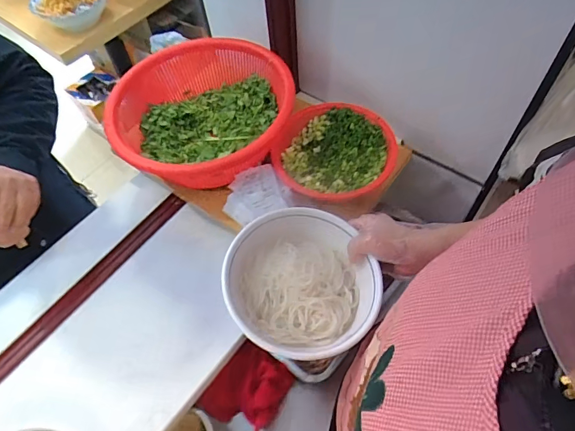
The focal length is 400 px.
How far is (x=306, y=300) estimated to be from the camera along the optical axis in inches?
19.54

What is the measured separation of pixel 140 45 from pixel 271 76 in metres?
0.989

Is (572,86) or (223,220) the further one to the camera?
(223,220)

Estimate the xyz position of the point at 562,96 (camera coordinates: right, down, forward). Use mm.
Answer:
(356, -155, 521)

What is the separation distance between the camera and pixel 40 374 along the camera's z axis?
60.0 centimetres

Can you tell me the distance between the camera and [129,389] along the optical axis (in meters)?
0.588

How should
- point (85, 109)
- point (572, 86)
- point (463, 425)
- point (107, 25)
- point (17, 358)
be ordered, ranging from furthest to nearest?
point (85, 109) > point (107, 25) > point (17, 358) > point (572, 86) > point (463, 425)

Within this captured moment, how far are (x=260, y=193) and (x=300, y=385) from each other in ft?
1.058

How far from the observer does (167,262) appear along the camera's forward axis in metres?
0.666

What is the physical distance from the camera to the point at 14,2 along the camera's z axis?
1.257 metres

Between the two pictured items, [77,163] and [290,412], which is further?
[77,163]

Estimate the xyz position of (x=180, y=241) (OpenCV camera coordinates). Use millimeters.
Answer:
(-183, 45, 688)

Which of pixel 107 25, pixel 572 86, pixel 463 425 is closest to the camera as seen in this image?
pixel 463 425

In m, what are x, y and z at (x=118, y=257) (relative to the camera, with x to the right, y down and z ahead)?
(-0.295, 0.074, 0.701)

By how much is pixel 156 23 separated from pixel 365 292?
1.191m

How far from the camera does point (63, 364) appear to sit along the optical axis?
60.4 centimetres

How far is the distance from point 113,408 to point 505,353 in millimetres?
545

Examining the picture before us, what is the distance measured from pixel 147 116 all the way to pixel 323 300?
479 mm

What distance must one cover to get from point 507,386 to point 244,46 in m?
0.685

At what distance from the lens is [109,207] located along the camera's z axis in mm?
731

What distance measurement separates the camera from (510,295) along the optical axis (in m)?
0.256

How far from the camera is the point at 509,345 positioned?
0.234 meters

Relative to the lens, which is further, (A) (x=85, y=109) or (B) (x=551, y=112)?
(A) (x=85, y=109)
